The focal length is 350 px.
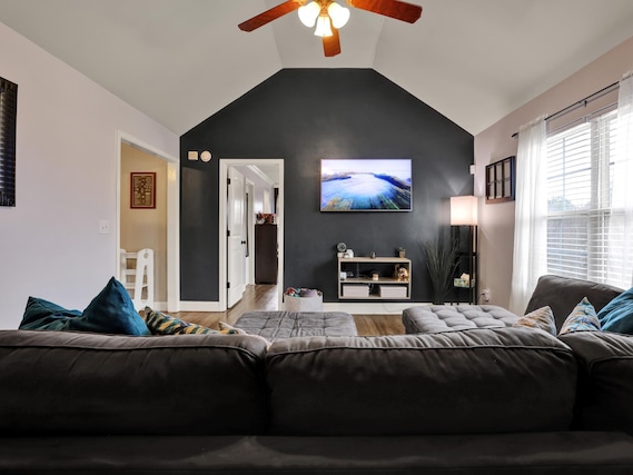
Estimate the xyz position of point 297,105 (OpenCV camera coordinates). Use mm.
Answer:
(-248, -1785, 4664)

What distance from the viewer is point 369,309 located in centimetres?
464

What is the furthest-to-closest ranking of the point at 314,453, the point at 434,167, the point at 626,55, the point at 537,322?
the point at 434,167
the point at 626,55
the point at 537,322
the point at 314,453

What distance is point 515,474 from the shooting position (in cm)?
64

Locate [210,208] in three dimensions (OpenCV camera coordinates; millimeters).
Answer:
(-1422, -392, 4721)

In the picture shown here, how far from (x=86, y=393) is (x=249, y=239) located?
6.17 m

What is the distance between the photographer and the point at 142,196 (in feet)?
15.6

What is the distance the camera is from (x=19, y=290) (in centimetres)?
232

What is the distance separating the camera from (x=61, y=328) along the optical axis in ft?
3.68

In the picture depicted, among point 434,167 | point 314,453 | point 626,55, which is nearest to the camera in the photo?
point 314,453

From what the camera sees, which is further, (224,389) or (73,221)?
(73,221)

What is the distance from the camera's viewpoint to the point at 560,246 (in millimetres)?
2958

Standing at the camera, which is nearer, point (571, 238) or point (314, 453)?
point (314, 453)

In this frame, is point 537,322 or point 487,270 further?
point 487,270

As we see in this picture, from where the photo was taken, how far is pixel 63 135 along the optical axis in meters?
2.69

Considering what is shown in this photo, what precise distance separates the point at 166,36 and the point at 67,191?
4.96 feet

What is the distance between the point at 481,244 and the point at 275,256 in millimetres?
4203

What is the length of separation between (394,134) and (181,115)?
2.71 metres

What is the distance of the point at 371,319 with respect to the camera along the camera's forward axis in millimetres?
4361

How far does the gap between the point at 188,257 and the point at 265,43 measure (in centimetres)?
283

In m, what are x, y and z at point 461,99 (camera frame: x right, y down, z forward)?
(1.71, -1.63, 4.02)

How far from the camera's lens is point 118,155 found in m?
3.35

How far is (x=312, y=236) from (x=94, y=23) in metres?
3.07
